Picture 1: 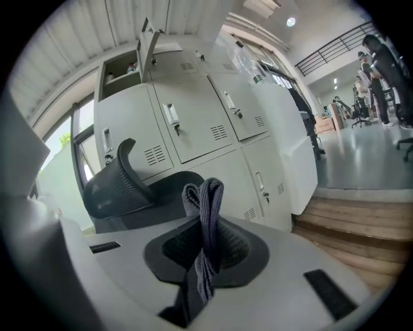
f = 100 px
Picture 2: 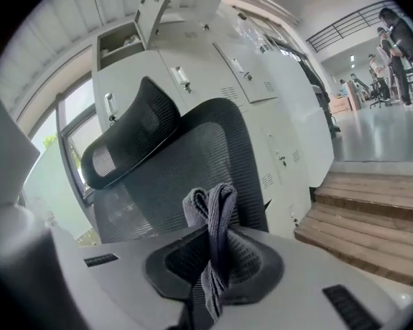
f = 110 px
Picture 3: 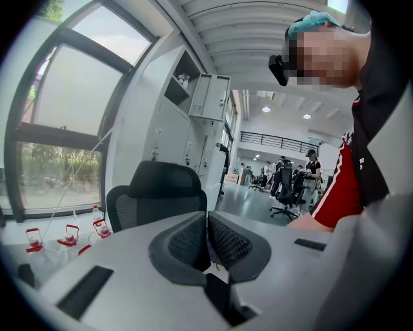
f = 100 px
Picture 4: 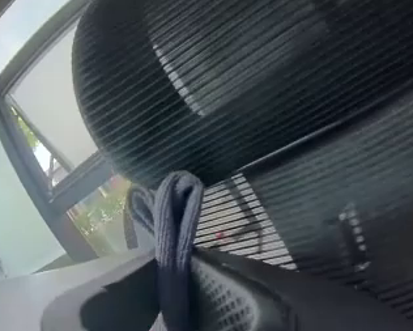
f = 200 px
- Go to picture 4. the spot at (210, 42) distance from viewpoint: 3 inches
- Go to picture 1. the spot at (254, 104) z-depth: 21 inches
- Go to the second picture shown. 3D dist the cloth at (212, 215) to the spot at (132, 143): 10 inches
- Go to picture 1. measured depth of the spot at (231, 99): 19 inches
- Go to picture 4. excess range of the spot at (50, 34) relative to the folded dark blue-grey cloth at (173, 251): 27 inches
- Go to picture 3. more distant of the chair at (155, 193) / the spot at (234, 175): the spot at (234, 175)
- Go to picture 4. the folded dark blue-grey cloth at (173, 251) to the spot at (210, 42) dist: 4 inches
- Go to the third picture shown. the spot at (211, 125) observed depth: 42 inches
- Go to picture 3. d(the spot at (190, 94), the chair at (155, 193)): 31 inches
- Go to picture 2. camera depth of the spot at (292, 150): 21 inches
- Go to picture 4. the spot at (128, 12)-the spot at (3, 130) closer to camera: the spot at (128, 12)
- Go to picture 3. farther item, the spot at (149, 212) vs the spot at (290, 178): the spot at (290, 178)
